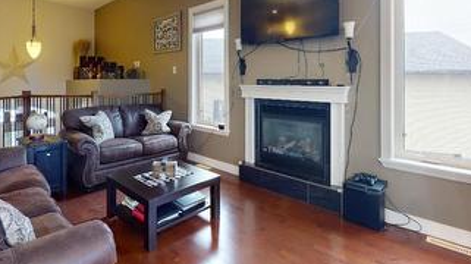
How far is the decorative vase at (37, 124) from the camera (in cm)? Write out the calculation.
Edges: (36, 112), (36, 140)
Physical size ~ 32.4 cm
Apparent size = 140 - 112 = 28 px
Focal length ~ 310 px
Depth = focal length * physical size / apparent size = 310 * 32.4 / 28 = 358.7 cm
